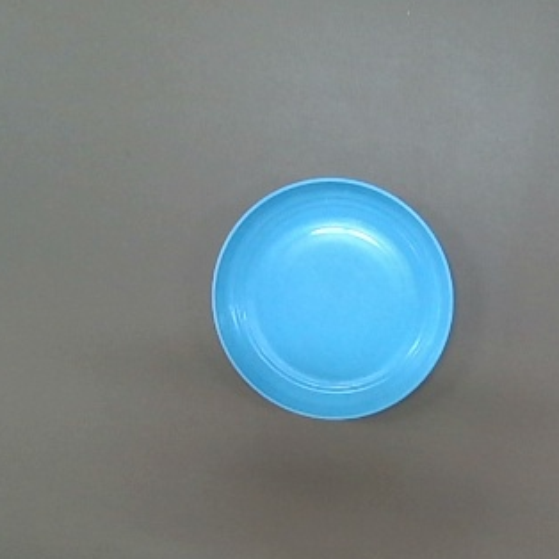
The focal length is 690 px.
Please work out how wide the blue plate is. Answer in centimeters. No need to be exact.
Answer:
20 cm
